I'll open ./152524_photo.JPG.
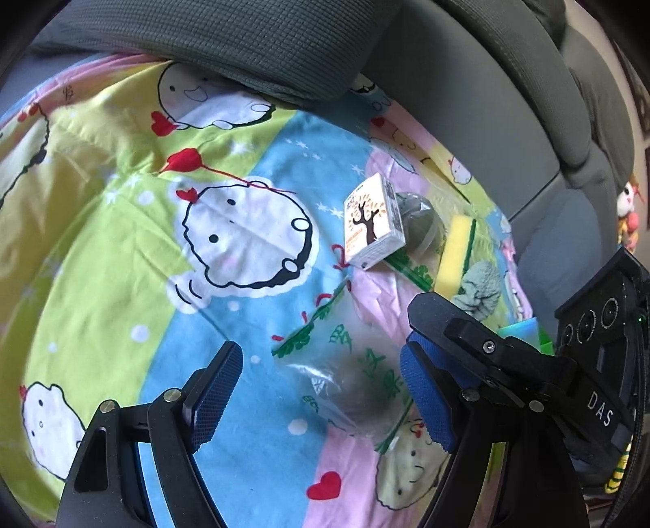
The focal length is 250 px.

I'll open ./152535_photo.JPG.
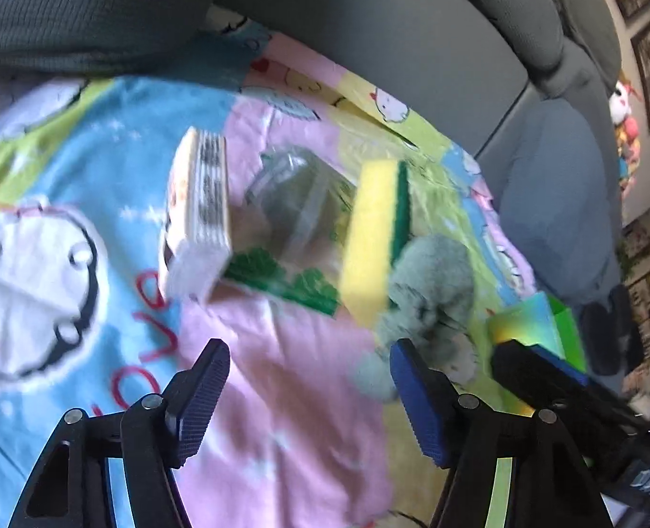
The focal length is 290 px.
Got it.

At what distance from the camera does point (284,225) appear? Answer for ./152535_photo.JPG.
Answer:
14 centimetres.
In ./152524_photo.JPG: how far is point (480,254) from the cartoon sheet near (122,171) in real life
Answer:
53 centimetres.
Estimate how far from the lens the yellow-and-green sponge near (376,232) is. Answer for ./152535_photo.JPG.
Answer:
14 centimetres.
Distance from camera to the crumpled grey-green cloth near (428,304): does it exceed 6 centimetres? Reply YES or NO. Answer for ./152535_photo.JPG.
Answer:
YES.
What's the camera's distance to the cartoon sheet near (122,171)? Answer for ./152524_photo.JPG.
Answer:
14 centimetres.
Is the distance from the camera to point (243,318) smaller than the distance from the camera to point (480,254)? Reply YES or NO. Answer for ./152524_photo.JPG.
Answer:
YES.
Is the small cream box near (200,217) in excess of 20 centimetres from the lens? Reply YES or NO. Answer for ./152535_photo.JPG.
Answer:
NO.
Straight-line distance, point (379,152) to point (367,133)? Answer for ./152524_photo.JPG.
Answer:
8 centimetres.
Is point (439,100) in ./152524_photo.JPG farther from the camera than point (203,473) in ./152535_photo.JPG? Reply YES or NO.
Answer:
YES.
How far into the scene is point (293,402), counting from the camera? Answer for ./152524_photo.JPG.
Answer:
14 centimetres.
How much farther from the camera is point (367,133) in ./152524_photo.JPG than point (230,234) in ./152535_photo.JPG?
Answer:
27 centimetres.
